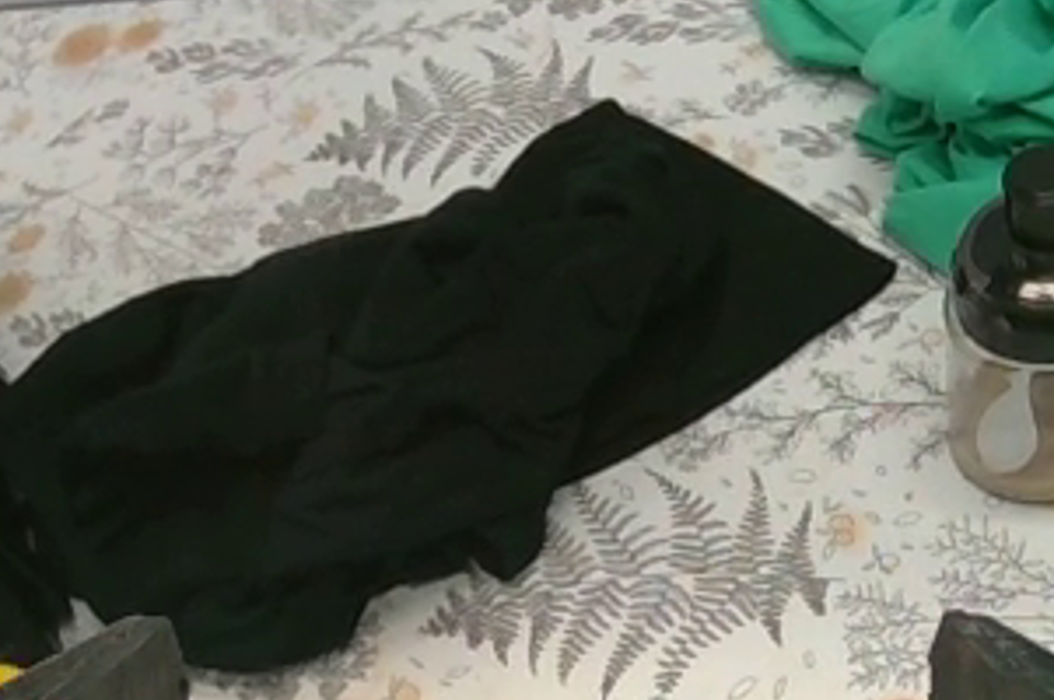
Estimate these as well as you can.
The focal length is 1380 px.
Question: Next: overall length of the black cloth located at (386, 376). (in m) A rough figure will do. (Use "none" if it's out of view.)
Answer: 0.36

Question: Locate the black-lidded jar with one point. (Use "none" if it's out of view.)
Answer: (1048, 334)

